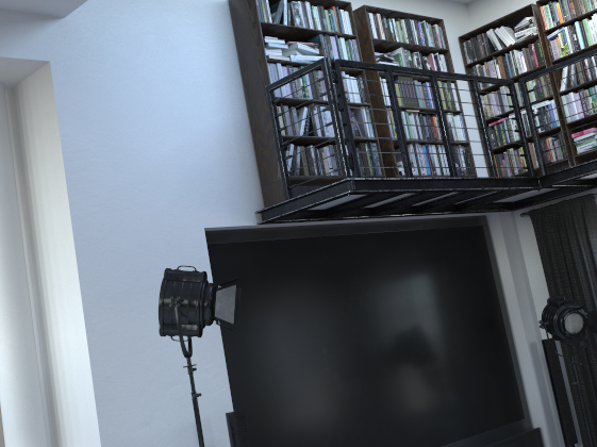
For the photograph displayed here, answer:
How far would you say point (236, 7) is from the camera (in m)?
6.91

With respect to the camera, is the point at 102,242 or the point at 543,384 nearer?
the point at 102,242

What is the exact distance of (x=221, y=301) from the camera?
5.27 m

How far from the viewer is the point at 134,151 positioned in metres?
6.14

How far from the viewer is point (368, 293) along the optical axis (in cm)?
747

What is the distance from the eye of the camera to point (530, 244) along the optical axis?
8734 mm

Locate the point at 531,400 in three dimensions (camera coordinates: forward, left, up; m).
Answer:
(8.52, -2.10, -1.59)

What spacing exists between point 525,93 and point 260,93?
2.31 metres

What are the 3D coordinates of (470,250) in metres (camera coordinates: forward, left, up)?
(8.47, -1.55, -0.24)

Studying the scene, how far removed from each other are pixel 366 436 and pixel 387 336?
82 cm

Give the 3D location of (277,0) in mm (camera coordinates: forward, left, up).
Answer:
(7149, 164, 1708)

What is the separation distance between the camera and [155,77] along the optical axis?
6.39 metres

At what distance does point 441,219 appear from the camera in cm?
828

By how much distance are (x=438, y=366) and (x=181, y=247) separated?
2.71 m

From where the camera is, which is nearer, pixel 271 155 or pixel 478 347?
pixel 271 155

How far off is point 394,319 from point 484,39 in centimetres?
289

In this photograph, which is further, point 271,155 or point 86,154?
point 271,155

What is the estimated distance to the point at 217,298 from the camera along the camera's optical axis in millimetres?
5277

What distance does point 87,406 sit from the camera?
18.5ft

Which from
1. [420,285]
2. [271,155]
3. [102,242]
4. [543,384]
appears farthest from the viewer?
[543,384]

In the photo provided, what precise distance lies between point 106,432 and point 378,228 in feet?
9.79

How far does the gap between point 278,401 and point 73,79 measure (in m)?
2.58

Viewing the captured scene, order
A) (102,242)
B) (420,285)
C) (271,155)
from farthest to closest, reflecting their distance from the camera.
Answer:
(420,285) > (271,155) > (102,242)
